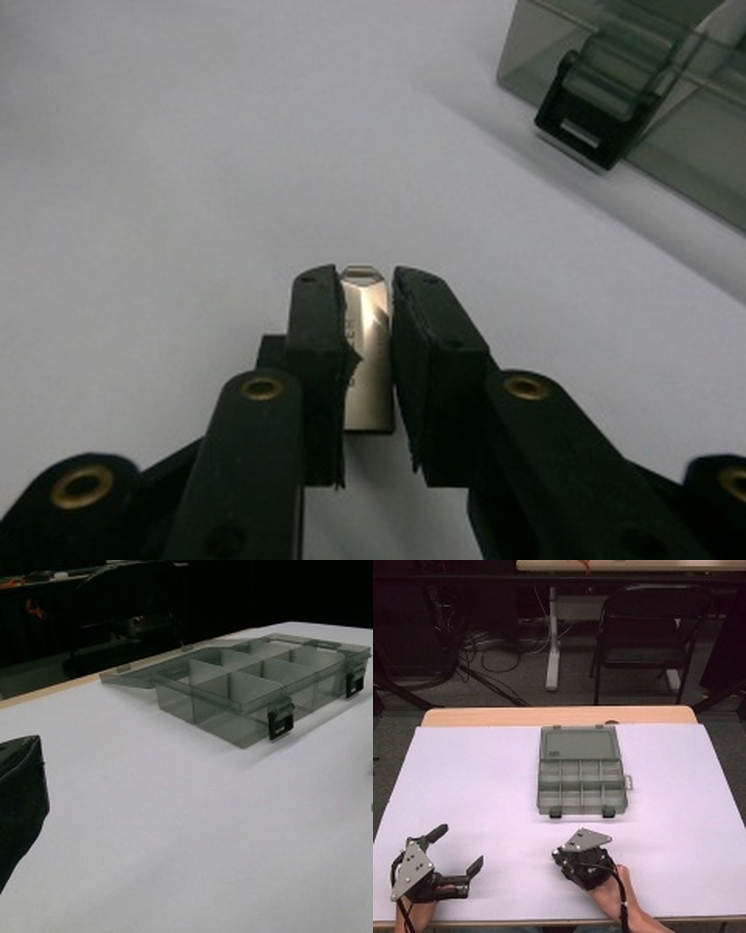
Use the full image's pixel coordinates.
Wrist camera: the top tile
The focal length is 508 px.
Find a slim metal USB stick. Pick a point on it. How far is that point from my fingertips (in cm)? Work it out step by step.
Where the fingertips would meet: pixel (362, 318), depth: about 11.2 cm
Slim metal USB stick: pixel (367, 351), depth: about 9.1 cm
Ahead = object depth - fingertip depth = 9.1 - 11.2 = -2.1 cm
Right of the fingertips: about -0.1 cm
Down from the fingertips: about 0.4 cm
Total distance = sqrt(ahead^2 + right^2 + down^2) = sqrt((-2.1)^2 + (-0.1)^2 + 0.4^2) = 2.1 cm
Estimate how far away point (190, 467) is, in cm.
6.9
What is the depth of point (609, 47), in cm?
12.7
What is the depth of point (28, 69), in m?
0.179
